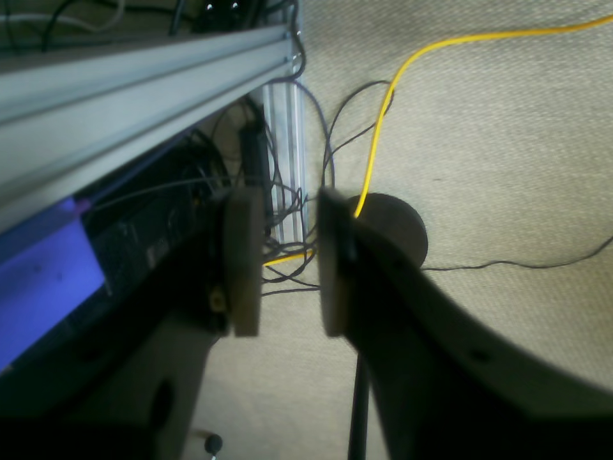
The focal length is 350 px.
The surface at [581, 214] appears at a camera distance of 0.702 m.
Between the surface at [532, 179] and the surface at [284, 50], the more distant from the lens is the surface at [532, 179].
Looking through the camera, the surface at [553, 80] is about 0.598 m away.
